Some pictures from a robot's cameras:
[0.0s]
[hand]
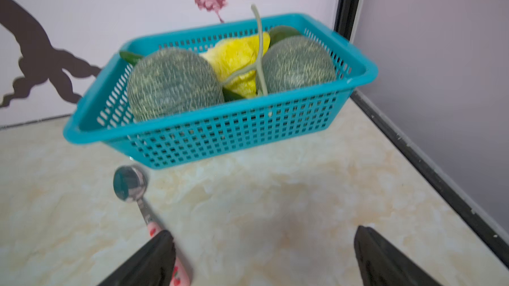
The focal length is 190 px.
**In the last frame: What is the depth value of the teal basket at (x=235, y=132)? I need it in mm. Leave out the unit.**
244

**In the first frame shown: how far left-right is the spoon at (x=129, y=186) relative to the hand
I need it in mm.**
left: 174

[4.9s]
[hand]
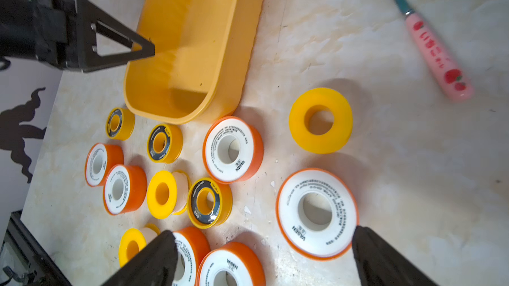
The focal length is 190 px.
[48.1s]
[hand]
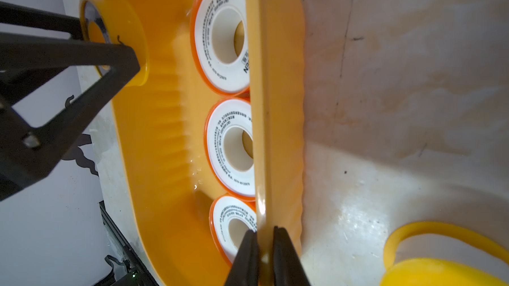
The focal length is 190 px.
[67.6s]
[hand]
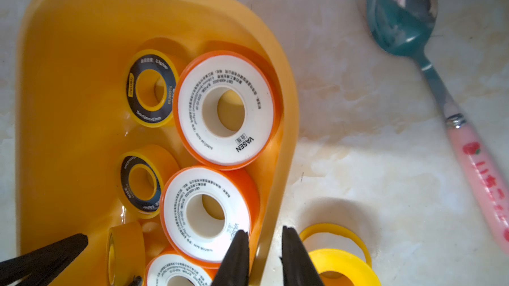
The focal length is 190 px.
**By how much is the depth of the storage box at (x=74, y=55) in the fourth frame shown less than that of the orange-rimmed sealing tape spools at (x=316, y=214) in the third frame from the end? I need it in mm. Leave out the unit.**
64

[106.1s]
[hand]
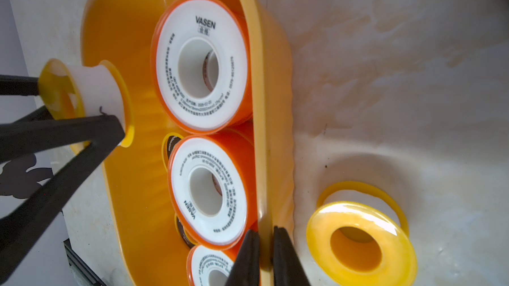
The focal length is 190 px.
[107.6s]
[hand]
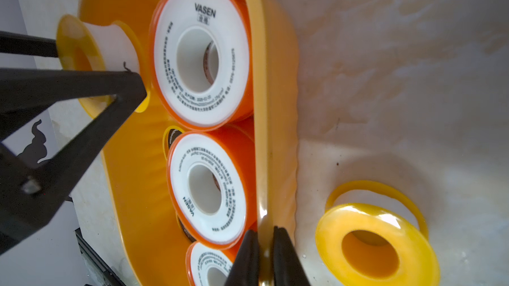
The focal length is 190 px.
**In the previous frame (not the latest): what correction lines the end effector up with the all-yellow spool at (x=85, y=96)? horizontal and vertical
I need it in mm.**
left: 107; up: 55

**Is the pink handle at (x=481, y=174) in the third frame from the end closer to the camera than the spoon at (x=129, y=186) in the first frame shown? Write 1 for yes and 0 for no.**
1

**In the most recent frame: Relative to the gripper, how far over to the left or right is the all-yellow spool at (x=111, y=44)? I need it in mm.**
left: 98

